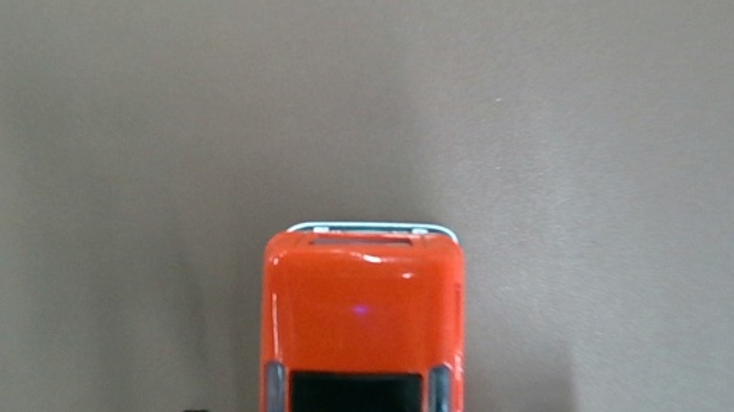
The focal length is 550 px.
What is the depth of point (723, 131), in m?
0.15
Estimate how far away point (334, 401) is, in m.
0.12
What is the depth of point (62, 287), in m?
0.16
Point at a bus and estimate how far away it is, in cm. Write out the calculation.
Position in the image: (362, 297)
Opposite edges: (260, 387), (462, 390)
Size in pixels = sqrt((462 - 260)^2 + (390 - 387)^2) = 202 px
Actual size ≈ 4.7 cm
Depth = focal length * actual size / size in pixels = 550 * 4.7 / 202 = 12.8 cm
